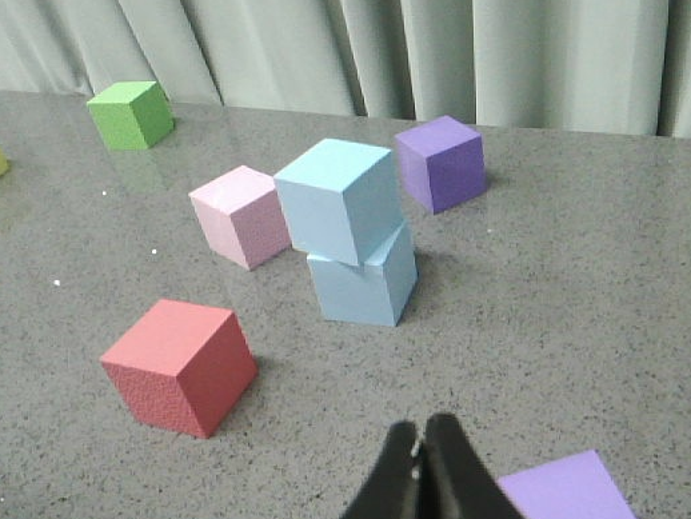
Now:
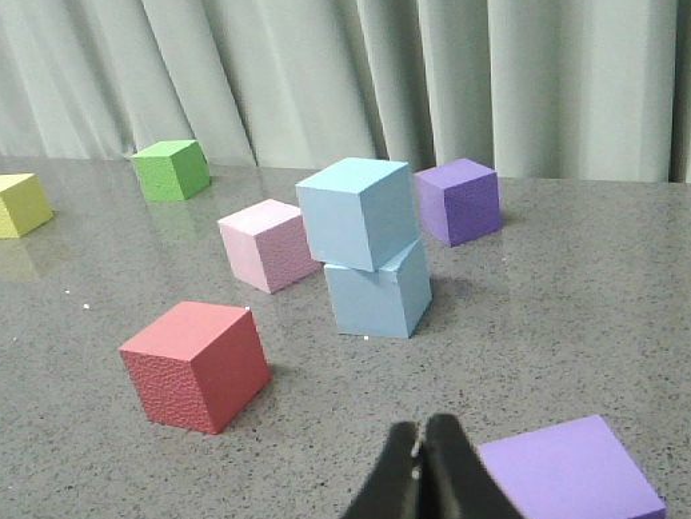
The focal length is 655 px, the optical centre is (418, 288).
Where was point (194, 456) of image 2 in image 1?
[186, 464]
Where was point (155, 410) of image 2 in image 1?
[142, 414]
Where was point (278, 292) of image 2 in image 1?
[257, 268]
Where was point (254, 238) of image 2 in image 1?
[229, 216]
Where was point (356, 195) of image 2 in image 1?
[339, 193]
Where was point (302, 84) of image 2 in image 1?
[268, 19]
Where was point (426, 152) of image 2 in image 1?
[403, 95]
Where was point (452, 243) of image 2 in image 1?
[436, 210]
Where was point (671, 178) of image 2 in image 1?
[659, 129]
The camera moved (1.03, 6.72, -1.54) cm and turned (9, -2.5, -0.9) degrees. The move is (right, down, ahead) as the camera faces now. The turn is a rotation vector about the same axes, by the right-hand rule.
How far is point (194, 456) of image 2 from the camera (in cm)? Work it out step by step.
Same point in image 1: (186, 464)
Lens distortion: small
Corrected for the turn = (186, 464) rotated by (-9, 2.5, 0.9) degrees = (202, 573)
Disparity in y = 573 - 456 = 117 px
Pixels from centre = 573 - 288 = 285 px
Depth = (focal length × move down - pixels from centre × move ahead) / disparity = (655 × 6.72 - 285 × (-1.54)) / 117 = (4401.6 - (-438.9)) / 117 = 4840.5 / 117 = 41.4 cm
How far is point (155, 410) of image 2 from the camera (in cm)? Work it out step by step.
Same point in image 1: (142, 414)
Lens distortion: small
Corrected for the turn = (142, 414) rotated by (-9, 2.5, 0.9) degrees = (161, 517)
Disparity in y = 517 - 410 = 107 px
Pixels from centre = 517 - 288 = 229 px
Depth = (focal length × move down - pixels from centre × move ahead) / disparity = (655 × 6.72 - 229 × (-1.54)) / 107 = (4401.6 - (-352.66)) / 107 = 4754.26 / 107 = 44.4 cm
